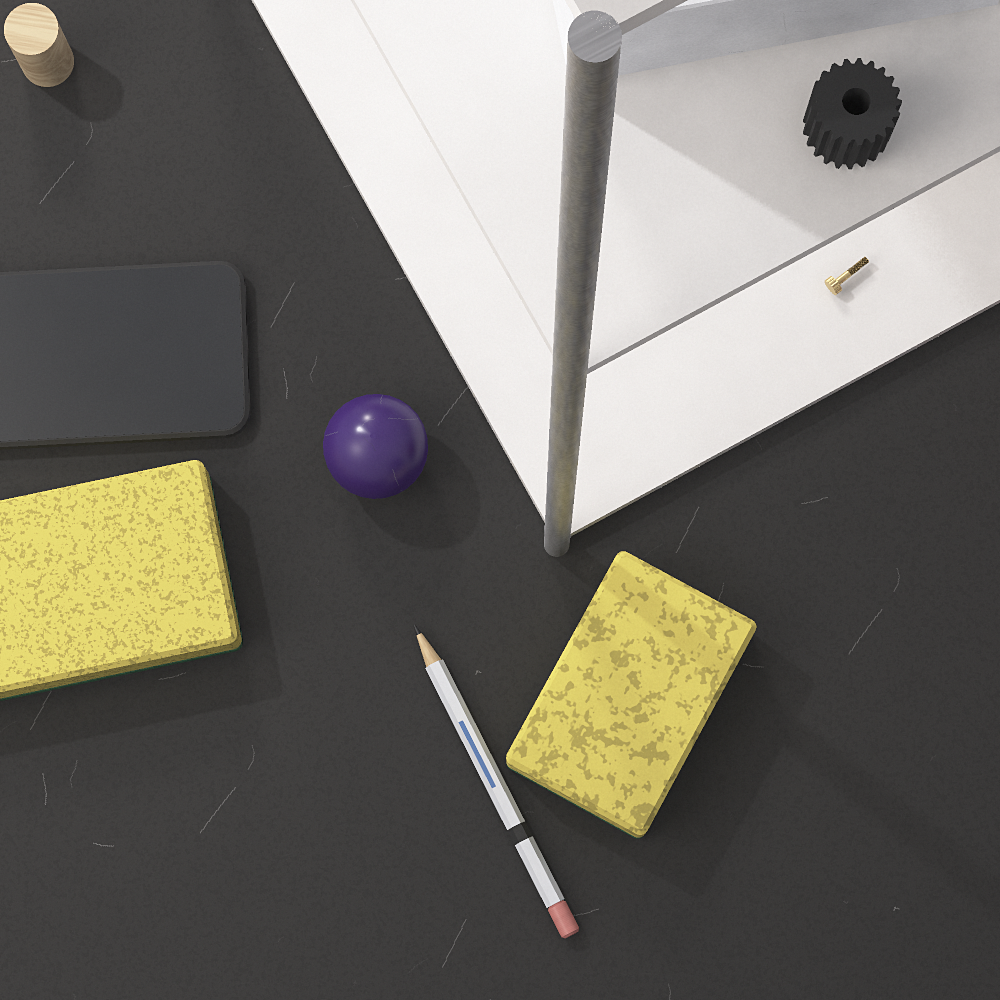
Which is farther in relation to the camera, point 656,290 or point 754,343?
point 754,343

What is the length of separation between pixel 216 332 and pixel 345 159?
85mm

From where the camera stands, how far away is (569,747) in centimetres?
103.5

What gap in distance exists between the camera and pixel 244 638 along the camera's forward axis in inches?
42.14

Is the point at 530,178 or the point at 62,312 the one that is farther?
the point at 62,312

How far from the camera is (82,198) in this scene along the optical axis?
1.101 metres

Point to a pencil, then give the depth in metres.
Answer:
[497,789], 1.053 metres

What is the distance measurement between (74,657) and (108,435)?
0.296ft

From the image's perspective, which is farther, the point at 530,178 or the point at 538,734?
the point at 538,734

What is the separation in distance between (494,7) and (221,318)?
30.5 centimetres

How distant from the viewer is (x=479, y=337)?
3.552 ft

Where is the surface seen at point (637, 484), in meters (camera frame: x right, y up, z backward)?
(0.053, 0.006, -1.072)

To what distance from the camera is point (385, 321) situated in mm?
1092

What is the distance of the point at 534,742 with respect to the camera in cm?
103.5

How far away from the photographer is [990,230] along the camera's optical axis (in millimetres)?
1088

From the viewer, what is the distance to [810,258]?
108.7 cm

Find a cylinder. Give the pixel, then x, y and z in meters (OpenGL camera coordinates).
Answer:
[39,44], at (-0.176, 0.174, -1.072)

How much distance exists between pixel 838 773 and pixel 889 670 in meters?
0.044

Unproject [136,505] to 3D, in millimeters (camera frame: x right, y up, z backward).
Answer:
(-137, -2, -1053)
